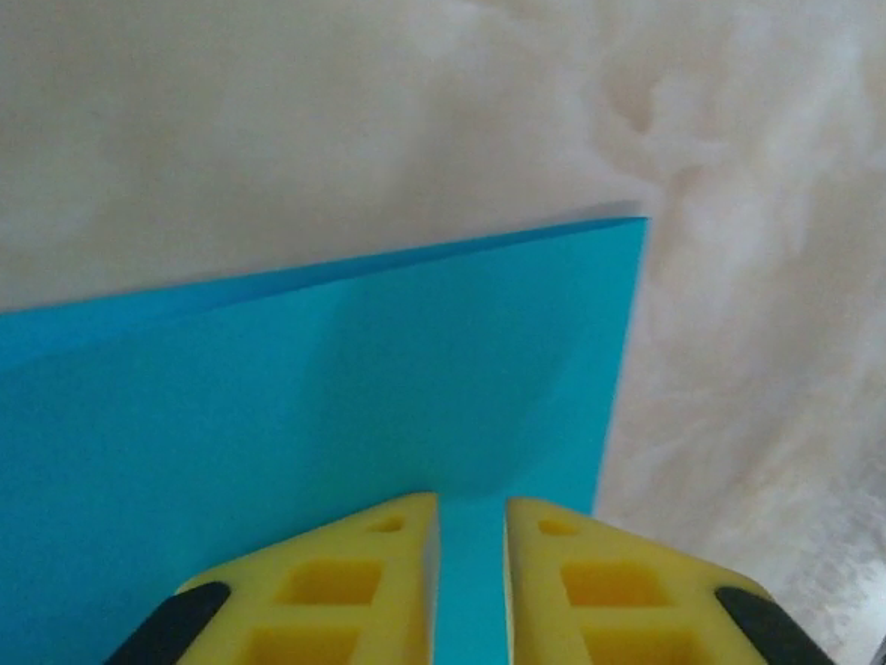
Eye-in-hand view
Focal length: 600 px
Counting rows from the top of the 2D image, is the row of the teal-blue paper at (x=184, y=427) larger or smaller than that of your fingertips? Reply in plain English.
The row number is smaller for the teal-blue paper at (x=184, y=427).
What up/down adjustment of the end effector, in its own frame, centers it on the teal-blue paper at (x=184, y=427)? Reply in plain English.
A correction of 3 cm up.
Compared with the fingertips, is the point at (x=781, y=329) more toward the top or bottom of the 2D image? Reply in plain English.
The point at (x=781, y=329) is closer to the top edge than the fingertips.
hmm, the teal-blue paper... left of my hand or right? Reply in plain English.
left
